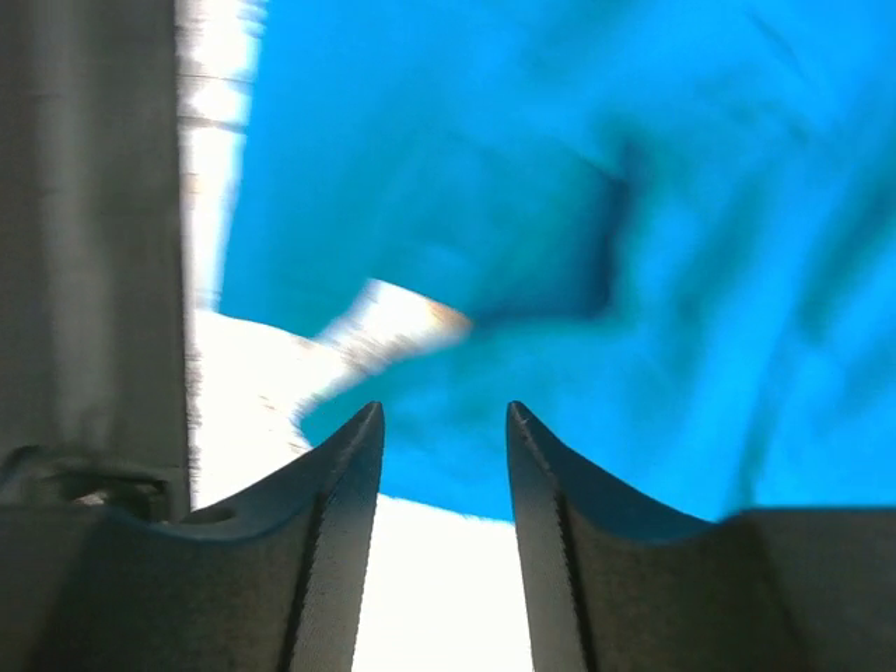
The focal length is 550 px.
fingers to the teal shirt at column 646, row 188 how far
[A] 9.0cm
[B] 14.1cm
-> B
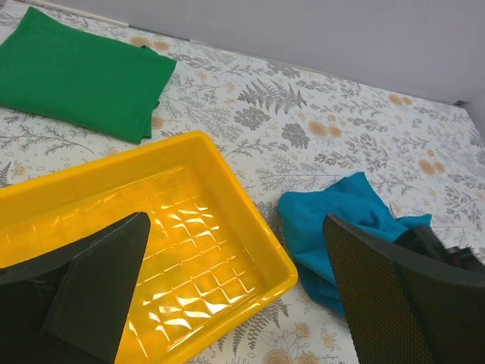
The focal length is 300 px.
fingers to the tray at column 206, row 278 how far
[A] 25.9cm
[B] 61.6cm
[C] 94.8cm
[D] 40.0cm
-> A
